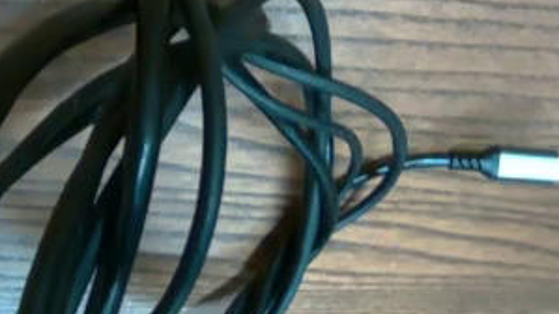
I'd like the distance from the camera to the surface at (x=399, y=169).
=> 21.2cm.
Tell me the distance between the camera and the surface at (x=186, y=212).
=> 19.3cm.
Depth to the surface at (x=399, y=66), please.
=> 20.6cm.
